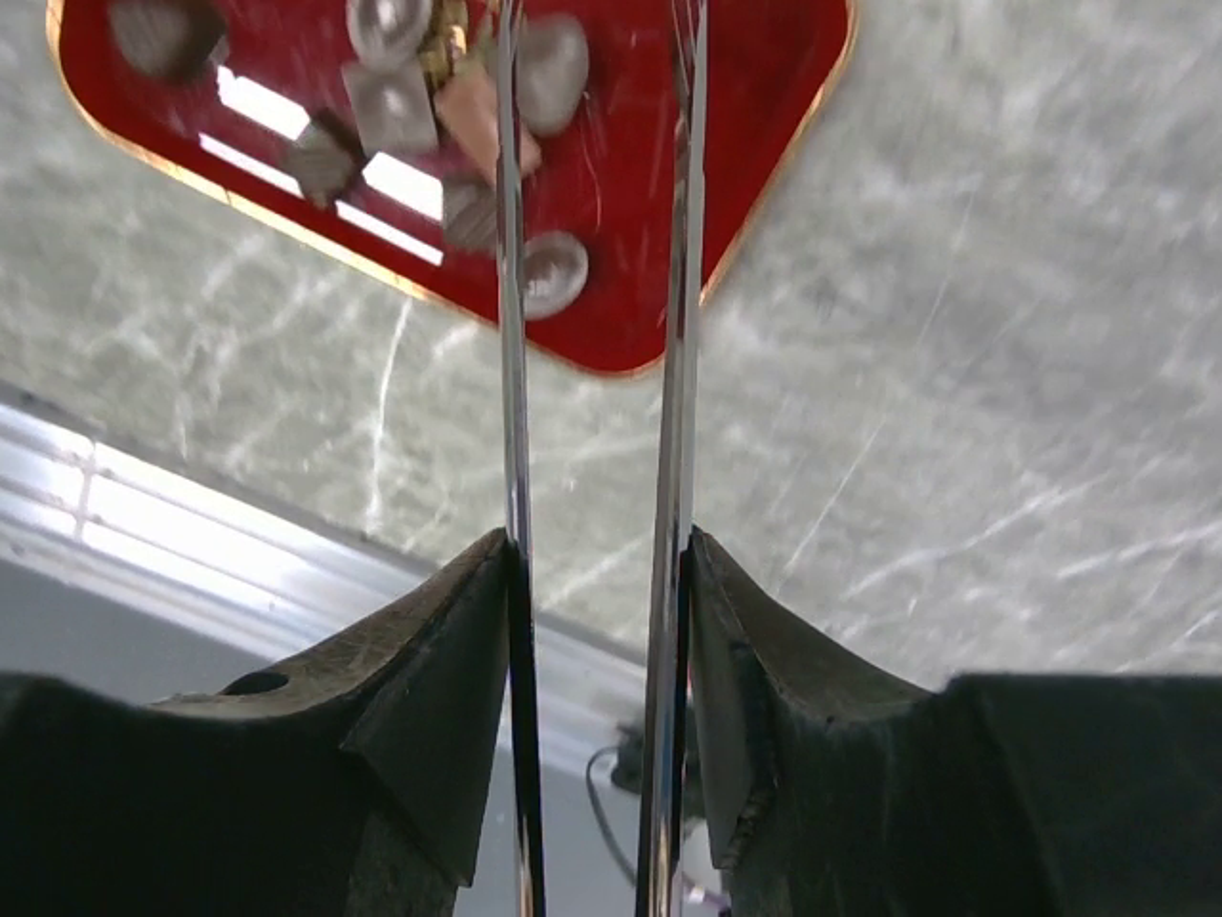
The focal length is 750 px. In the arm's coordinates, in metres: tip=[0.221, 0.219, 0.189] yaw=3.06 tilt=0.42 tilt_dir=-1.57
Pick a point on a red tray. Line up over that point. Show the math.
Red tray: at (778, 52)
Going straight down, the gripper lands at: (632, 310)
Gap right in the picture ≈ 0.052 m
Gap up in the picture ≈ 0.093 m
Picture right, in the arm's axes = (cos(yaw), sin(yaw)) = (cos(3.06), sin(3.06)) = (-0.997, 0.082)
Picture up, in the arm's axes = (-sin(yaw), cos(yaw)) = (-0.082, -0.997)
Move = gap right × picture right + gap up × picture up = 0.052 × (-0.997, 0.082) + 0.093 × (-0.082, -0.997) = (-0.059, -0.088) m
Target = tip + move = (0.221, 0.219) + (-0.059, -0.088) = (0.162, 0.131) m
Length of the move = √((-0.059)² + (-0.088)²) = 0.106 m
Lined up before moving (within 0.02 m)? 0.106 ≥ 0.02, so no
